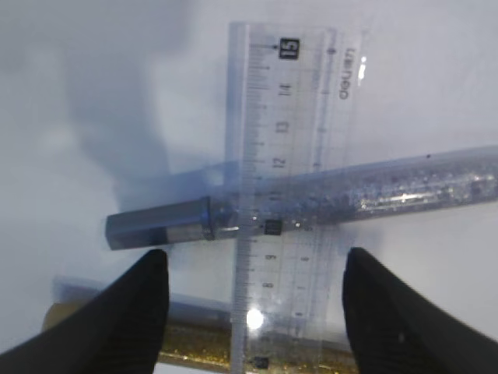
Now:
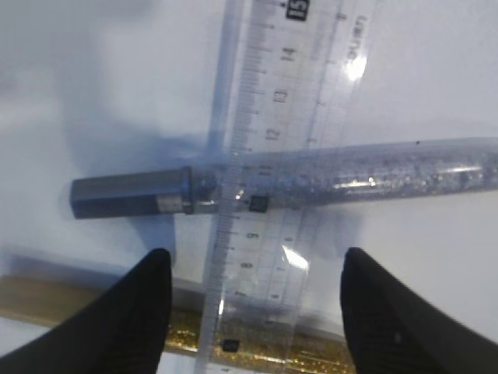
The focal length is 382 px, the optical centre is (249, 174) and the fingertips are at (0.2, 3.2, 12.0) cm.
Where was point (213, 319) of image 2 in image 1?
[242, 338]
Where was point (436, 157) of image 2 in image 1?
[444, 170]
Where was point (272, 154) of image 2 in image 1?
[281, 180]
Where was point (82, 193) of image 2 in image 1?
[116, 226]
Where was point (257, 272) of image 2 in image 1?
[279, 292]
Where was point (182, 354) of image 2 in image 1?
[216, 371]
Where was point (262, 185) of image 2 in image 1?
[275, 210]
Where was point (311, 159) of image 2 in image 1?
[318, 182]
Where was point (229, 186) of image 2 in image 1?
[243, 212]
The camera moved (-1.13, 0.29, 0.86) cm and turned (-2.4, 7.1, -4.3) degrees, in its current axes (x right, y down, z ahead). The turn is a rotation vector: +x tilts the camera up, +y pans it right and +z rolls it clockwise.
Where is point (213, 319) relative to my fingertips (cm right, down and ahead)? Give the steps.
Match in image 1: (242, 338)
Lens distortion: small
Without the rotation = (242, 338) rotated by (2.4, -7.1, 4.3) degrees = (183, 318)
Disparity in x = 183 − 213 = -30 px
Pixels from centre = 183 − 249 = -66 px
Depth = (focal length × move right − pixels from centre × move ahead) / disparity = (382 × (-1.13) − (-66) × 0.86) / (-30) = (-431.66 − (-56.76)) / (-30) = -374.9 / (-30) = 12.5 cm
Right of the camera = (x − centre x) × depth / focal length = (213 − 249) × 12.5 / 382 = -1.2 cm
Down from the camera = (y − centre y) × depth / focal length = (319 − 174) × 12.5 / 382 = 4.7 cm
From the fingertips = (right, down, depth) − fingertips = (-1.2, 4.7, 12.5) − (0.2, 3.2, 12.0) = (-1.4, 1.5, 0.5) cm
Would closing now pinch that exact spot? maybe
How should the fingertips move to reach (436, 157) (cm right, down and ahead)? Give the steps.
Match in image 1: (444, 170)
Lens distortion: small
Without the rotation = (444, 170) rotated by (2.4, -7.1, 4.3) degrees = (388, 167)
Disparity in x = 388 − 436 = -48 px
Pixels from centre = 388 − 249 = 139 px
Depth = (focal length × move right − pixels from centre × move ahead) / disparity = (382 × (-1.13) − 139 × 0.86) / (-48) = (-431.66 − 119.54) / (-48) = -551.2 / (-48) = 11.5 cm
Right of the camera = (x − centre x) × depth / focal length = (436 − 249) × 11.5 / 382 = 5.6 cm
Down from the camera = (y − centre y) × depth / focal length = (157 − 174) × 11.5 / 382 = -0.5 cm
From the fingertips = (right, down, depth) − fingertips = (5.6, -0.5, 11.5) − (0.2, 3.2, 12.0) = (5.4, -3.7, -0.5) cm
Would closing now pinch that exact spot? no
